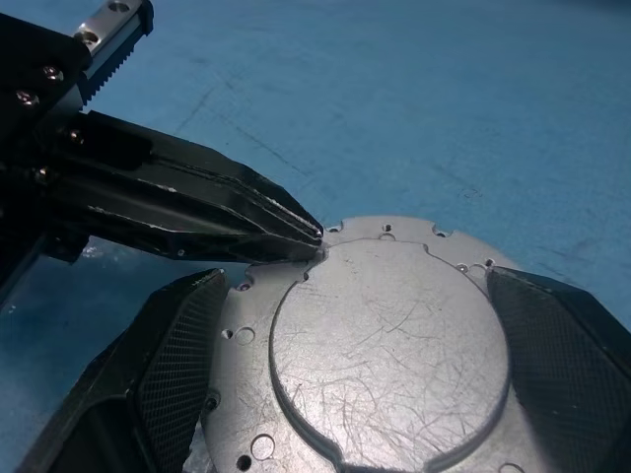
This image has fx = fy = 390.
- I want to know how far the point at (x=212, y=340) is from the camera.
- approx. 9.2 centimeters
- I want to know how far the point at (x=520, y=288) is from the camera.
- approx. 8.8 centimeters
- I want to know how far the point at (x=295, y=109) is from the camera.
- approx. 20.2 centimeters
- I want to know how far the point at (x=603, y=198) is from the camera.
- approx. 15.6 centimeters
- I want to know how far the point at (x=347, y=391) is from the camera.
- approx. 8.2 centimeters
- I want to know how far the point at (x=281, y=120) is from the camera.
- approx. 19.6 centimeters
- Estimate depth: the point at (x=394, y=316).
- approx. 9.4 centimeters
